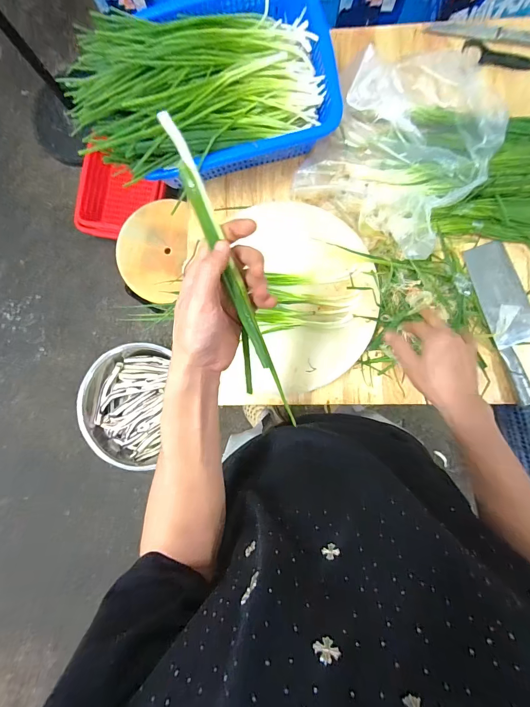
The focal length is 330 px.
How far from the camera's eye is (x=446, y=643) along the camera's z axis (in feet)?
0.633

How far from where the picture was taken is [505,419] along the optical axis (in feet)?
4.344

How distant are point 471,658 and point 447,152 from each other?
735 mm

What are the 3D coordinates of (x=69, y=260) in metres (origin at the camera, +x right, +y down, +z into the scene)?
(-0.858, -0.409, 1.459)

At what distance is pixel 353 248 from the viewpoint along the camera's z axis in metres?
0.633

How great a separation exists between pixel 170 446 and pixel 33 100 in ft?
6.251

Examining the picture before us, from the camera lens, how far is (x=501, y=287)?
660 millimetres

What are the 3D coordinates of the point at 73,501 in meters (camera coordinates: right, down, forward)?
(-0.831, 0.643, 1.443)

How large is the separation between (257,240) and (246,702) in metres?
0.626

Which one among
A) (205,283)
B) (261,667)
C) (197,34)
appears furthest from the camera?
(197,34)

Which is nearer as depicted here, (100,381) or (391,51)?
(391,51)

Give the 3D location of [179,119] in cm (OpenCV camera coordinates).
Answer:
(-13.8, -37.9, 53.9)

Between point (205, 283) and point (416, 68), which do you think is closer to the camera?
point (205, 283)

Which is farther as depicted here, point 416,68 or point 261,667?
point 416,68

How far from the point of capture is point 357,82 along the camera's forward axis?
616mm

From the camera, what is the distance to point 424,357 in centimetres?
42.1

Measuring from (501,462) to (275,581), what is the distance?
0.263 meters

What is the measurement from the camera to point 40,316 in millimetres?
1465

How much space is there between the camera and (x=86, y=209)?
4.396 ft

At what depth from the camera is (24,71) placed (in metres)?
1.457

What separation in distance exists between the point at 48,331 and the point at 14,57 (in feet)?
3.963

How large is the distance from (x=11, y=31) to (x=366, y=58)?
119.0cm

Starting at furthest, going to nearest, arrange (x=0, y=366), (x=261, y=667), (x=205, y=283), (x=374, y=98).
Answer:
(x=0, y=366), (x=374, y=98), (x=205, y=283), (x=261, y=667)
